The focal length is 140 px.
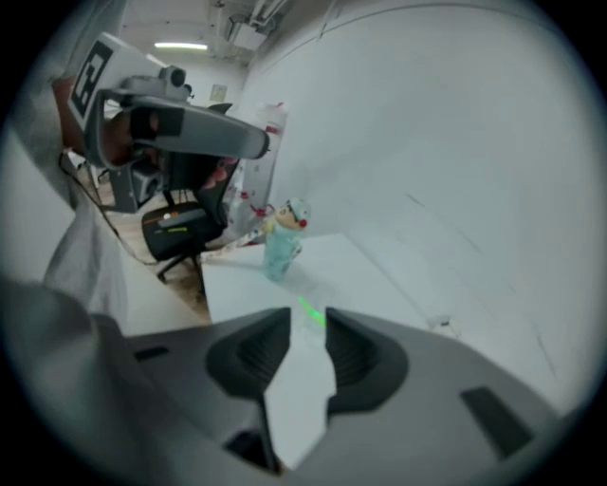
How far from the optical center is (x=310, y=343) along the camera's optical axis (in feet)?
0.92

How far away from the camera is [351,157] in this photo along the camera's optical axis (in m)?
0.64

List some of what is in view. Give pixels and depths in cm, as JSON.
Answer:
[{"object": "table", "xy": [357, 274], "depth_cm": 50.9}]

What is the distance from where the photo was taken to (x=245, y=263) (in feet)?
1.26

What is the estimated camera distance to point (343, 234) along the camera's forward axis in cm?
70.1

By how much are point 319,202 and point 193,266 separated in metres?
1.21

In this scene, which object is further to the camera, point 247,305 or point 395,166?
point 395,166

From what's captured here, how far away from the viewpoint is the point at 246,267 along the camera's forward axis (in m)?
0.38

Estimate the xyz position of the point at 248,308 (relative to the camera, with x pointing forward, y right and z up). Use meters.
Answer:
(0.294, -0.133, -0.156)

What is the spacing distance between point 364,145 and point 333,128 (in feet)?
0.87

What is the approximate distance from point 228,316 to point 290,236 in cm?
22.0

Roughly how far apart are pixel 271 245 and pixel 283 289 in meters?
0.14

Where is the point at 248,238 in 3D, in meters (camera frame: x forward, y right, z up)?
(0.357, -0.152, 0.002)

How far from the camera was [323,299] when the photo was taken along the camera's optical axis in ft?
1.25

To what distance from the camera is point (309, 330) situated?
0.30 metres

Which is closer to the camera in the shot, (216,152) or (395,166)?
(216,152)

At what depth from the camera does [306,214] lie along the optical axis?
0.878ft

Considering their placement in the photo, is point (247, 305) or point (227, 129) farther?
point (247, 305)
